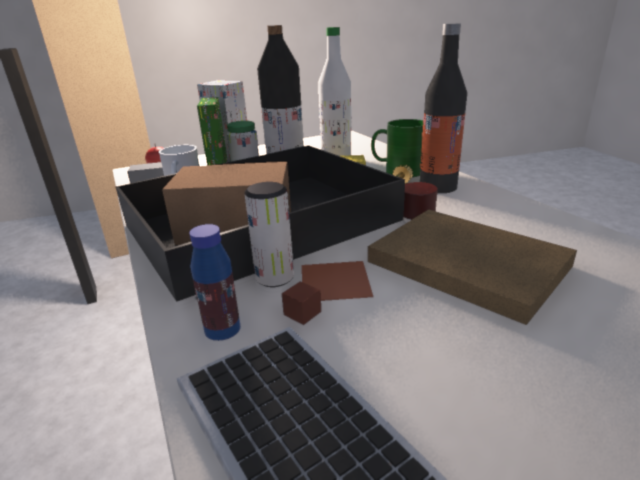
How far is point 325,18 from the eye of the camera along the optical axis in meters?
2.942

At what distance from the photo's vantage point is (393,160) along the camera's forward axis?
94.2cm

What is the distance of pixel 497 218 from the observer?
0.742 meters

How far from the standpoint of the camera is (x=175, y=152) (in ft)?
3.093

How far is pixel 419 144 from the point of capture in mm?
918

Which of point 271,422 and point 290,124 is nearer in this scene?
point 271,422

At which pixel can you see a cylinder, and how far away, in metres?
(419, 199), 0.729 metres

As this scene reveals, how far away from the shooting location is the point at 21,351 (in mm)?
1759

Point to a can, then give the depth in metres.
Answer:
[270, 233], 0.540 metres

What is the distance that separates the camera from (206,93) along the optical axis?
3.214 feet

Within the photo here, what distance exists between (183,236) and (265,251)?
0.670ft

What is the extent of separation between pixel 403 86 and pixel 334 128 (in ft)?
8.274

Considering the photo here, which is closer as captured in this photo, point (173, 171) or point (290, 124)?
point (173, 171)

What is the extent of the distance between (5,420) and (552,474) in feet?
5.639

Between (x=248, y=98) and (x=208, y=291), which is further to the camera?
(x=248, y=98)

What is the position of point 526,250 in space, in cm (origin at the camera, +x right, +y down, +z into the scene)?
(28.0, 1.4, 58.5)

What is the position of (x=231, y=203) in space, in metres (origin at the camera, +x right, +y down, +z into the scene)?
(-0.136, -0.056, 0.665)

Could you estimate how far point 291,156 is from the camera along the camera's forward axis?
36.38 inches

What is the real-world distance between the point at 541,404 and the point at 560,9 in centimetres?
389.6
